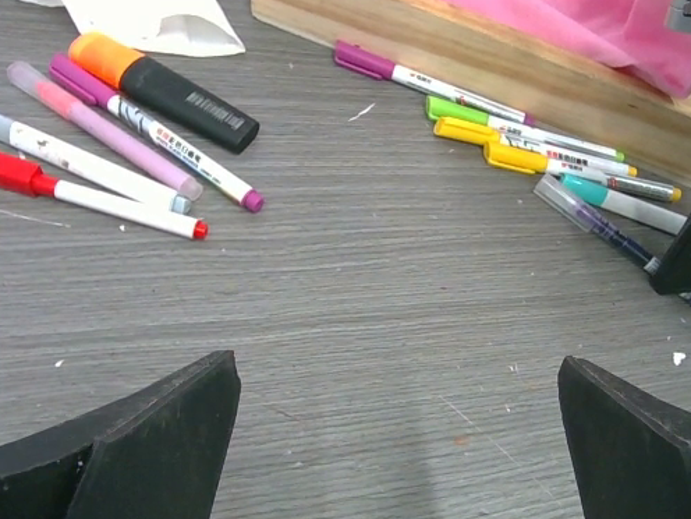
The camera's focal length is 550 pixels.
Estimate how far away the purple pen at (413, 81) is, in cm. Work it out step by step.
True size ≈ 12.3 cm
Opposite edges: (335, 50), (508, 119)
Size in the image = √((508 - 335)² + (119 - 50)²) = 186 px
Depth = focal length · true size / size in the image = 550 · 12.3 / 186 = 36.4 cm
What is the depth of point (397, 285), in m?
0.290
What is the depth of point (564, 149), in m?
0.360
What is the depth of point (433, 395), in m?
0.265
